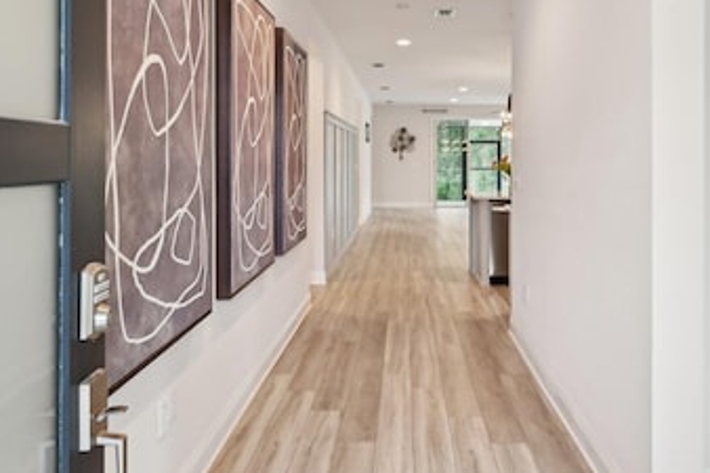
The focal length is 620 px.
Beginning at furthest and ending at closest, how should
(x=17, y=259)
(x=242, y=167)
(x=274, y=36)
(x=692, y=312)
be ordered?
(x=274, y=36) → (x=242, y=167) → (x=692, y=312) → (x=17, y=259)

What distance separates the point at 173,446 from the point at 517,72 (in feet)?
10.4

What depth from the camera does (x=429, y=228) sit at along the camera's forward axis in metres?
11.1

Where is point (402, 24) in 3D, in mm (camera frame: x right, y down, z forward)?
(476, -2093, 5861)

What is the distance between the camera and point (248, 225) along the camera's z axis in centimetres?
304

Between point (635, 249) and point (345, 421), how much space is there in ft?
5.52

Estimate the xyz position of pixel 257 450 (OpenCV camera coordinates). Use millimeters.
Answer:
(-396, 899, 2808)

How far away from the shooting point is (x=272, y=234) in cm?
354

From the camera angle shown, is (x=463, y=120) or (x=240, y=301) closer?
(x=240, y=301)

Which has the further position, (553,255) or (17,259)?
(553,255)

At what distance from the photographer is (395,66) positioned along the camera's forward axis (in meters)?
8.51

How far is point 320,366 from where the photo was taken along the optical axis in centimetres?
389

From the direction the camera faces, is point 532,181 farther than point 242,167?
Yes

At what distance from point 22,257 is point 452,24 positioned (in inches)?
217

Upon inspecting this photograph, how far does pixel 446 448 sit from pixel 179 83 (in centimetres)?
186

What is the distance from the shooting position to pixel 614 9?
6.91ft

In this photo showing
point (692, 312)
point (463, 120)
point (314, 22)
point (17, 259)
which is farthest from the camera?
point (463, 120)

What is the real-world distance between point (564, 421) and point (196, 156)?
206cm

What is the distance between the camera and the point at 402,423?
9.96 ft

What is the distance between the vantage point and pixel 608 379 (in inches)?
91.7

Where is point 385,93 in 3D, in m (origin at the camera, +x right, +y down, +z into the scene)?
(0.65, -2.89, 12.16)

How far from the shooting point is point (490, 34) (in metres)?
6.22

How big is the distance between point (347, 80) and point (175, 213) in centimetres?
659
